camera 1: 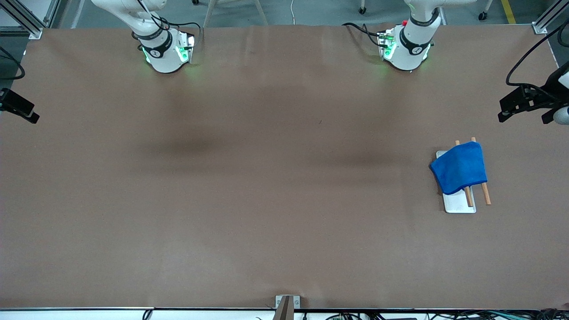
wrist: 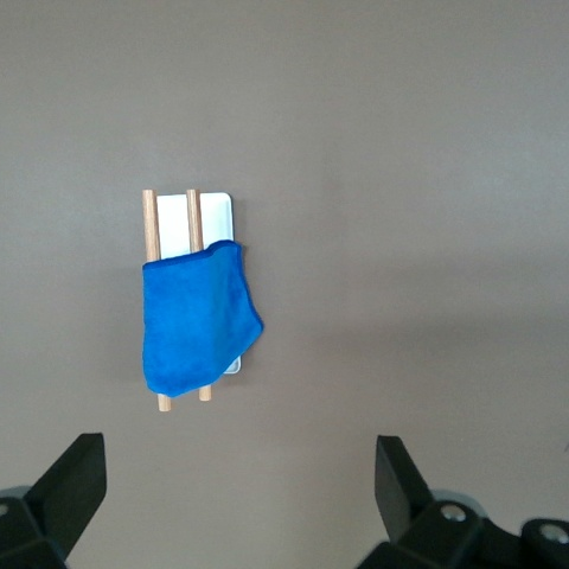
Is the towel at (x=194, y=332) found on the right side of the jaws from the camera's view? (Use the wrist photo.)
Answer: No.
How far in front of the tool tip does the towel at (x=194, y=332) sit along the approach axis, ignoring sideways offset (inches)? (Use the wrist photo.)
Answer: 13.8
